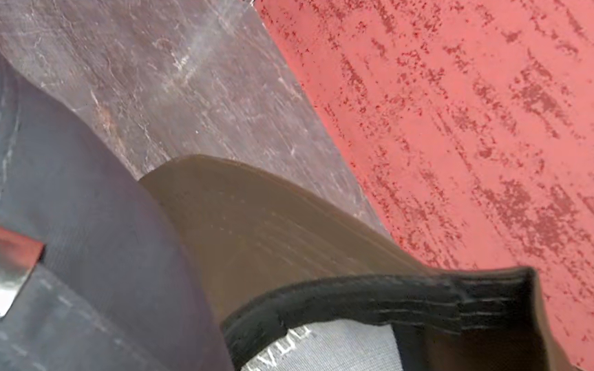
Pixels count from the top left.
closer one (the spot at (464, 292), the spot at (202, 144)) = The spot at (464, 292).
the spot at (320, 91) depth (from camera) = 59.1 cm.
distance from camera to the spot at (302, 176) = 45.4 cm.
